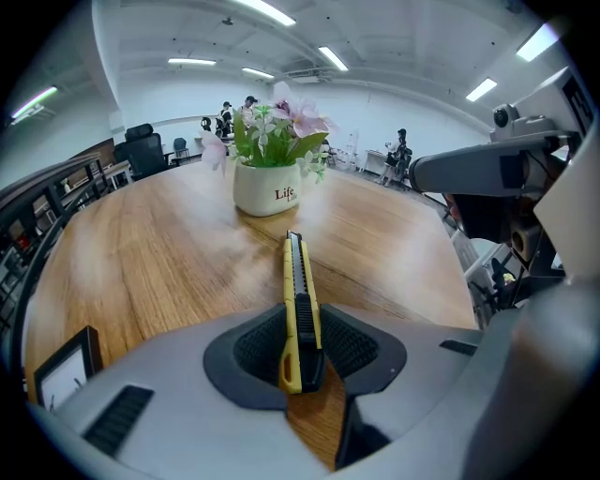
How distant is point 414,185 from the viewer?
0.083 meters

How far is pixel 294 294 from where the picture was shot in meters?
0.113

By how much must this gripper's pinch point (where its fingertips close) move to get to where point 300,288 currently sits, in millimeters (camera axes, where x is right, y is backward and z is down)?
(-7, -7, -11)

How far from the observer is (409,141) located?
309.9 cm

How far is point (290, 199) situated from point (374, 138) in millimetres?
5123

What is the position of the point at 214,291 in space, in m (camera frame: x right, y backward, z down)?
(-0.083, -0.122, 0.052)

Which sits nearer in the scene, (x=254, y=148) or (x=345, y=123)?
(x=254, y=148)

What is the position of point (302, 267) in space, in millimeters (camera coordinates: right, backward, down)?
(3, -131, 28)

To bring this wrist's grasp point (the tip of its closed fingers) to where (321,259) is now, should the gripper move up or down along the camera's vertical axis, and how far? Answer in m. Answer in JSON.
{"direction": "up", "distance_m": 0.027}

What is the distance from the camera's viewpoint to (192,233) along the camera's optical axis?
0.587 feet

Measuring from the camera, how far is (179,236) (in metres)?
0.170

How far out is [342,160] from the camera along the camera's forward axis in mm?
4361

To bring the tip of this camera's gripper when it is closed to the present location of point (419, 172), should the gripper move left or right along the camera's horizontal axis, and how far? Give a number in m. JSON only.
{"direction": "right", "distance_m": 0.073}

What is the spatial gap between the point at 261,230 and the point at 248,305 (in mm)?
112

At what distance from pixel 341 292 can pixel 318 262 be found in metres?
0.044

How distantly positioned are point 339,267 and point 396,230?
17.4 cm

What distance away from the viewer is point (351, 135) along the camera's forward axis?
3.906 m

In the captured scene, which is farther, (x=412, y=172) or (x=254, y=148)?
(x=254, y=148)

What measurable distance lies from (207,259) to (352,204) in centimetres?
30.0

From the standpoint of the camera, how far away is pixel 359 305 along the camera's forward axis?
129mm

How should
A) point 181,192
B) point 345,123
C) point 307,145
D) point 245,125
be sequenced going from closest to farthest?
point 245,125 → point 307,145 → point 181,192 → point 345,123

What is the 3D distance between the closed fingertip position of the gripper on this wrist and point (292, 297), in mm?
14

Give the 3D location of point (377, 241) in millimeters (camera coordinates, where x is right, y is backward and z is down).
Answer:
(127, -214, 5)

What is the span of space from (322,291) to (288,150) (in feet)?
0.650

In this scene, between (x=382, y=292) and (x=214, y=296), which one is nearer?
(x=214, y=296)

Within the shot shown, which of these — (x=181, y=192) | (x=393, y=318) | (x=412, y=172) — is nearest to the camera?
(x=412, y=172)

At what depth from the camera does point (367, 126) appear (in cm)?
350.8
